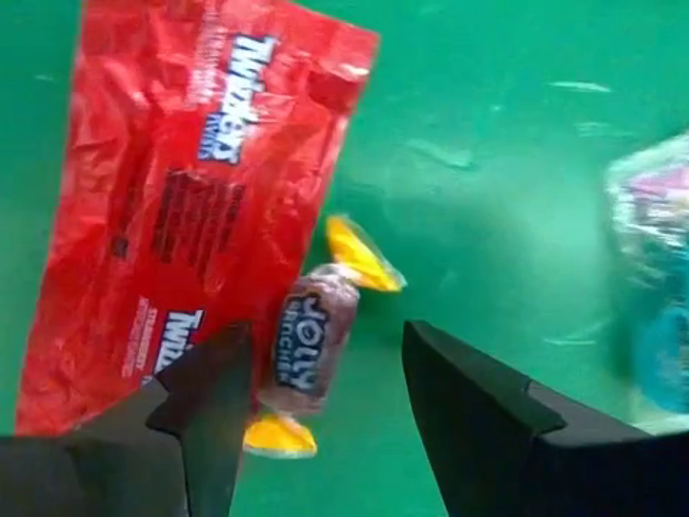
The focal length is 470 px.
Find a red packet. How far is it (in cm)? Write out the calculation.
Position in the image: (188, 201)
Edges: (59, 202), (309, 243)
Size in pixels = sqrt((309 - 59)**2 + (243 - 202)**2) = 253 px
Actual size ~ 5.3 cm
Distance = focal length * actual size / size in pixels = 470 * 5.3 / 253 = 9.8 cm
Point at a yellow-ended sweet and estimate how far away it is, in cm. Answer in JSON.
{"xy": [310, 333], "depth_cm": 9.9}
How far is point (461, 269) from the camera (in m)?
0.11
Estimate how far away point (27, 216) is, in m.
0.10
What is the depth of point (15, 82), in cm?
9.3
